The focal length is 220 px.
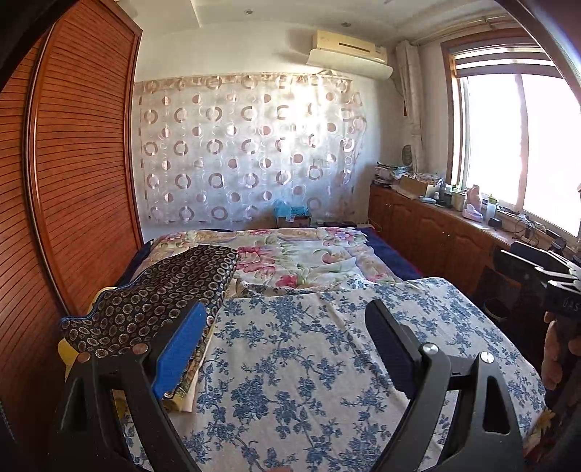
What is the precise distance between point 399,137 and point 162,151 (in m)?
2.418

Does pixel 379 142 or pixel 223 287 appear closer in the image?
pixel 223 287

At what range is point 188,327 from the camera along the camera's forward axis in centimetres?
9.1

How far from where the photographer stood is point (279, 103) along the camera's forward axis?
1.730 meters

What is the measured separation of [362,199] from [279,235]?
49.96 inches

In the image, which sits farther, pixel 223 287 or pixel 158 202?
pixel 158 202

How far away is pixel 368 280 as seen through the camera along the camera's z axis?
972 millimetres

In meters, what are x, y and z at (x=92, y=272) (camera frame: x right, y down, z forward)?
(-0.744, 0.103, 0.630)

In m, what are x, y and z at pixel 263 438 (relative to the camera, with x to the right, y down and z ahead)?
(-0.024, 0.213, 0.180)

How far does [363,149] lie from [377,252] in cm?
130.6

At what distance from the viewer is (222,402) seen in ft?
0.725

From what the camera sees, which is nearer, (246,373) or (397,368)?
(397,368)

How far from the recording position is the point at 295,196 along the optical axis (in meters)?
2.107

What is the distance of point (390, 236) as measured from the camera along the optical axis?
6.439ft

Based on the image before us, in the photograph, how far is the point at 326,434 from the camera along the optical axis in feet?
0.601

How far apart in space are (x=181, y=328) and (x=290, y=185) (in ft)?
6.794

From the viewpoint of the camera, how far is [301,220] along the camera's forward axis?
1.975 metres

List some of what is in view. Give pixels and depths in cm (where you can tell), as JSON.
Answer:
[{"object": "slatted wooden wardrobe", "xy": [73, 163]}, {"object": "dark blue blanket", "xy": [381, 247], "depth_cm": 130.8}]
